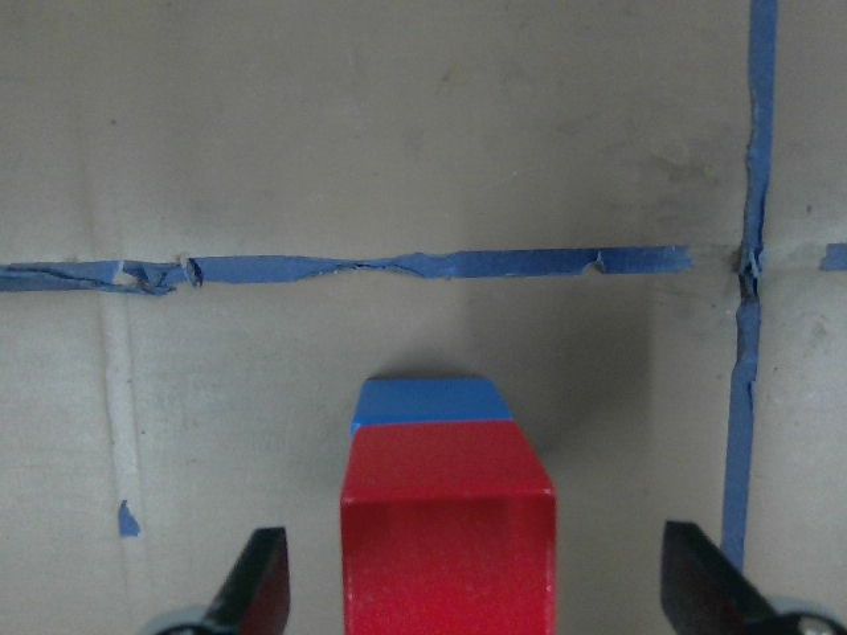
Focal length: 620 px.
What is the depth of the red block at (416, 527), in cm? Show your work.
Real size ≈ 4.8 cm
Endpoints: (342, 527), (553, 527)
Apparent size = 553 - 342 = 211 px
Depth = focal length · real size / apparent size = 620 · 4.8 / 211 = 14.1 cm
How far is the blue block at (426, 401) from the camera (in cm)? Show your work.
Real size ≈ 4.8 cm
Endpoints: (358, 407), (499, 395)
Apparent size = √((499 - 358)² + (407 - 395)²) = 142 px
Depth = focal length · real size / apparent size = 620 · 4.8 / 142 = 21.0 cm
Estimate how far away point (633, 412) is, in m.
0.239
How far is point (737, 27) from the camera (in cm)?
21.6
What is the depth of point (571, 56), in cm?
21.6
